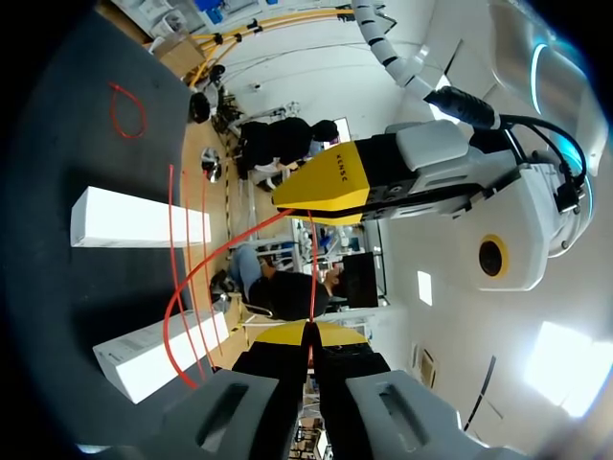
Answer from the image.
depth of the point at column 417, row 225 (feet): 11
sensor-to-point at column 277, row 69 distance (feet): 6
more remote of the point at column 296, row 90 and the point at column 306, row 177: point at column 296, row 90
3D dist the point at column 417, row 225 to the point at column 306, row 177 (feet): 13
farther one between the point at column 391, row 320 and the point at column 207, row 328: point at column 391, row 320
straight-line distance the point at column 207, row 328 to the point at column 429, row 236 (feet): 11
